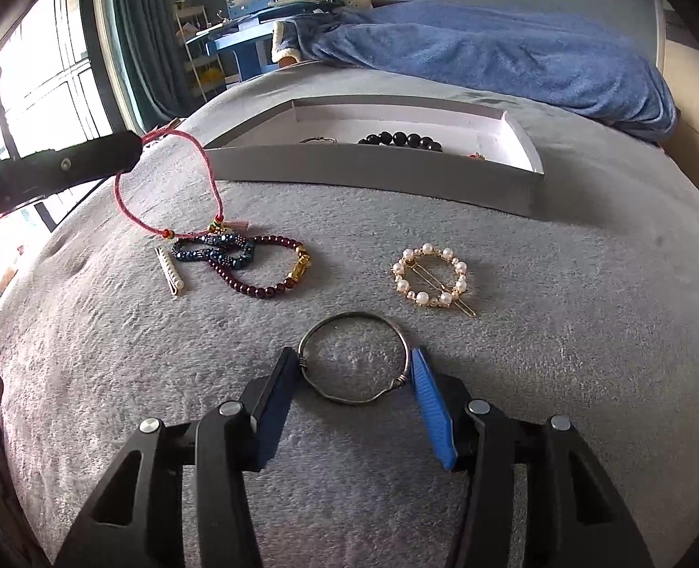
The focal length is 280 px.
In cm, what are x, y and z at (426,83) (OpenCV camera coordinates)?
(18.6, -48.5, 53.9)

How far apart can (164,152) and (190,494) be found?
476mm

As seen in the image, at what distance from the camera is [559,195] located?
19.2cm

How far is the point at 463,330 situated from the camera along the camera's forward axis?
0.12 m

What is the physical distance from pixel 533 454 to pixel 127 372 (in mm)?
189

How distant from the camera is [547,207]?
181mm

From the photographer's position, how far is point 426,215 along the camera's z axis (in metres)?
0.18

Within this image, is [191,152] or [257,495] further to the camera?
[191,152]

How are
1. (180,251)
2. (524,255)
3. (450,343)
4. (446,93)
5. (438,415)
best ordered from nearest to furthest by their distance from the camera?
(438,415), (450,343), (524,255), (180,251), (446,93)

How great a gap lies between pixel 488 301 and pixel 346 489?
0.11m

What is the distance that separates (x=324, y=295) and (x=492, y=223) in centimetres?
12.1

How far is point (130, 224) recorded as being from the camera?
228 mm

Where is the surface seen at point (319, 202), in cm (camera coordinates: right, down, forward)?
(-2.2, -6.0, 20.1)

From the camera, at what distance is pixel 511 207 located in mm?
171

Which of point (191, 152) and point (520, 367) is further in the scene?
point (191, 152)

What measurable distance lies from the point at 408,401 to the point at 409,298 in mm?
51

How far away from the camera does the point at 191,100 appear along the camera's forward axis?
4.890 feet

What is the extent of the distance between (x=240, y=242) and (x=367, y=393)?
121 mm

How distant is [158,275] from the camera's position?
16.9cm

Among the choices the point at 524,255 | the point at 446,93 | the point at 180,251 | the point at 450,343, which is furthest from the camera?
the point at 446,93

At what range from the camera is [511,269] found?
0.14 m

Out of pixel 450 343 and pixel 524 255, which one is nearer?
pixel 450 343

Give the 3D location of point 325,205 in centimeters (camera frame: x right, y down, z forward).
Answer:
(-1.7, -5.6, 19.7)
